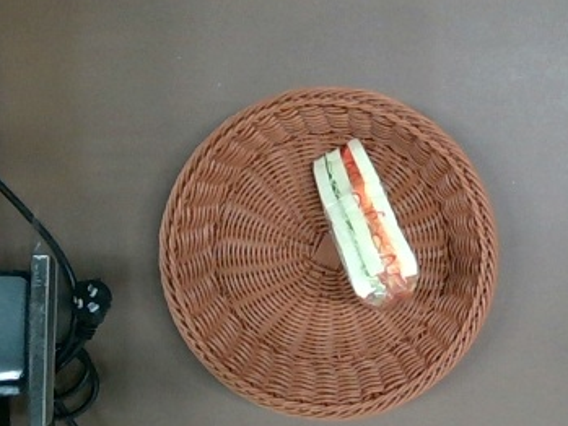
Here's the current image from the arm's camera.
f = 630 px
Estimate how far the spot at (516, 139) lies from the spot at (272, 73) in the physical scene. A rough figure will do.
232mm

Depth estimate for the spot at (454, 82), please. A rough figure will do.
569mm

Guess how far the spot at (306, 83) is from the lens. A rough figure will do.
587mm

